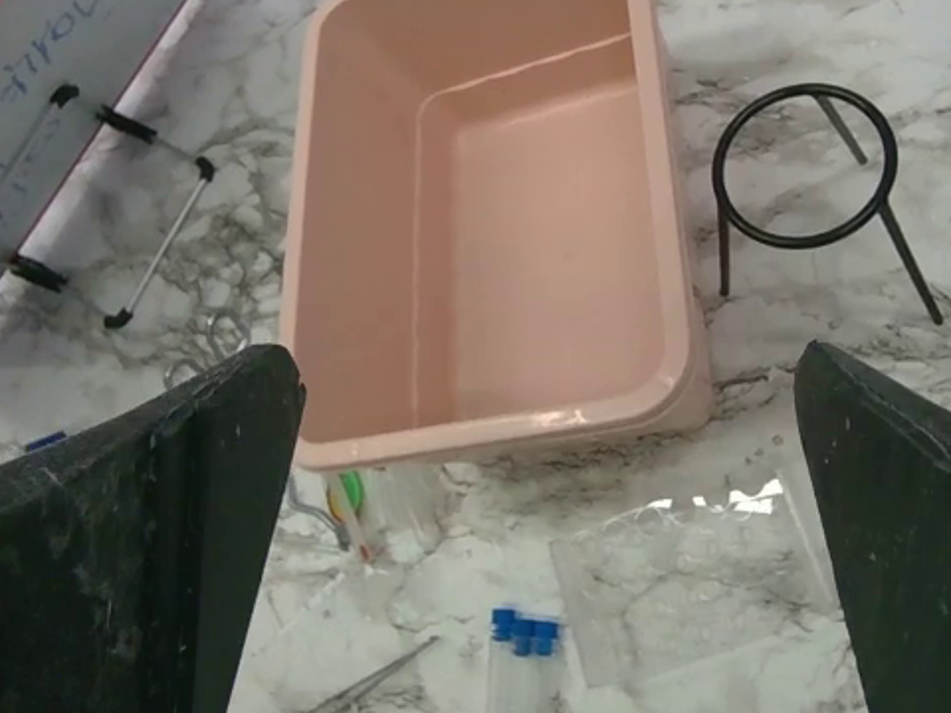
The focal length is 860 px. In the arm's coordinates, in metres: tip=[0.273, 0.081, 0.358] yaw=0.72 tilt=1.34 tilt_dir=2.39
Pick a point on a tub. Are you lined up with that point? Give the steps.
Tub: pixel (496, 319)
Spot straight below the gripper: (826, 555)
Offset right in the image ≈ -0.189 m
Offset up in the image ≈ 0.152 m
Image right, in the arm's axes = (cos(yaw), sin(yaw)) = (cos(0.72), sin(0.72)) = (0.752, 0.659)
Image up, in the arm's axes = (-sin(yaw), cos(yaw)) = (-0.659, 0.752)
Move = offset right × image right + offset up × image up = -0.189 × (0.752, 0.659) + 0.152 × (-0.659, 0.752) = (-0.242, -0.010) m
Target = tip + move = (0.273, 0.081) + (-0.242, -0.010) = (0.031, 0.071) m
Distance to move = √((-0.242)² + (-0.010)²) = 0.242 m
Lined up (within 0.02 m)? 0.242 ≥ 0.02, so no
